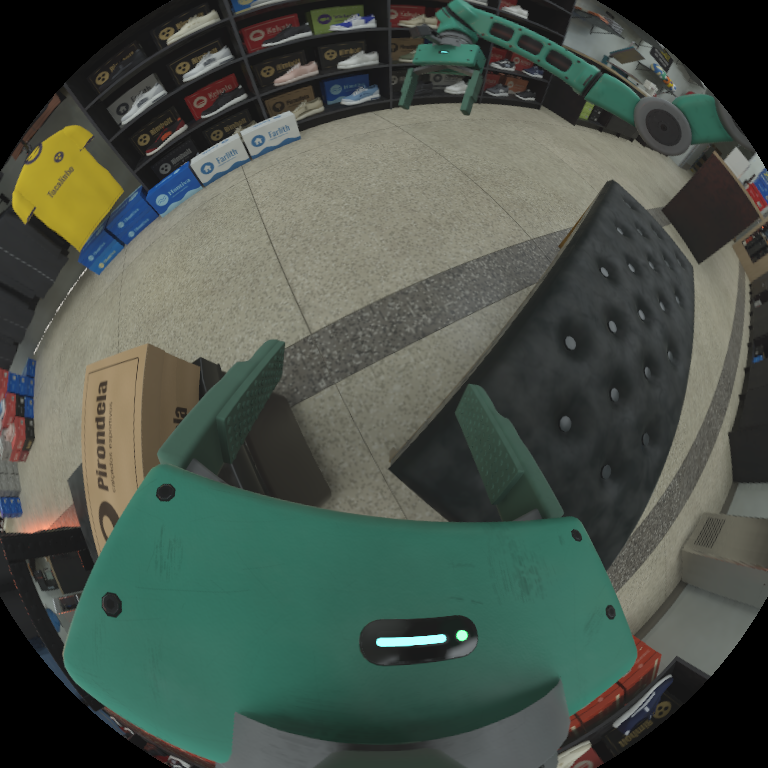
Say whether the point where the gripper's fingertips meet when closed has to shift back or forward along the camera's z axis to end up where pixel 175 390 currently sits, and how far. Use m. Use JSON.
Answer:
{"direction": "forward", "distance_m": 0.139}

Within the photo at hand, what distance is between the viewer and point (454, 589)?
3.5 cm

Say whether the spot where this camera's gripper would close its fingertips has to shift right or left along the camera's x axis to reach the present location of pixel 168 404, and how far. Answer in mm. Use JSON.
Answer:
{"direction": "left", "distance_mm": 281}

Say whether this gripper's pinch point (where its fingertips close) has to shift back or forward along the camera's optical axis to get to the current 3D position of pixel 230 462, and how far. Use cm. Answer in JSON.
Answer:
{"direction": "back", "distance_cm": 6.4}

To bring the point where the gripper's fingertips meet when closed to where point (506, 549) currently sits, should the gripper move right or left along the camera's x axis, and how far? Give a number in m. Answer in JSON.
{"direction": "right", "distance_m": 0.030}

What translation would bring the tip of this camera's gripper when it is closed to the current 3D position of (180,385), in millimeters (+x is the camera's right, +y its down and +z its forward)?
(-283, 4, 151)

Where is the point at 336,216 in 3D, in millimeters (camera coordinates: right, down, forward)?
(-191, -674, 906)

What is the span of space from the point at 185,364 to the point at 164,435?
11.1 centimetres

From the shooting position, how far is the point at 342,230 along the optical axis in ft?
2.915

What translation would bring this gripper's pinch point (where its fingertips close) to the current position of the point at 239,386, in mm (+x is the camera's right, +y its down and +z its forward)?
(-50, 3, -57)

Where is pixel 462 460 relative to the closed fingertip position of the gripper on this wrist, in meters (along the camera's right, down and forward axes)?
(0.100, 0.095, 0.156)

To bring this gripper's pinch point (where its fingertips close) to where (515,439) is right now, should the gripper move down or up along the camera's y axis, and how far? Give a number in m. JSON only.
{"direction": "down", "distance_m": 0.027}

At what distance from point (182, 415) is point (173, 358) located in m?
0.081

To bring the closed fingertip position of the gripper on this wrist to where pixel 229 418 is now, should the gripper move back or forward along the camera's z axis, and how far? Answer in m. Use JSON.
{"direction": "back", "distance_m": 0.071}

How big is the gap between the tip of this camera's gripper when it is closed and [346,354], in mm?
657

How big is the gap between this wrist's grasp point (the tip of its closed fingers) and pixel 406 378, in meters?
0.627

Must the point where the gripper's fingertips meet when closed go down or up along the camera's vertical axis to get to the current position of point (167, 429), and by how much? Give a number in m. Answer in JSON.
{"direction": "down", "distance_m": 0.062}

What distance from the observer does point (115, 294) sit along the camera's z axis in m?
0.916

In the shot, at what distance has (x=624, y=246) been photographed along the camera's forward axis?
1.213 feet

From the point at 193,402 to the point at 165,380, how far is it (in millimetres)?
66
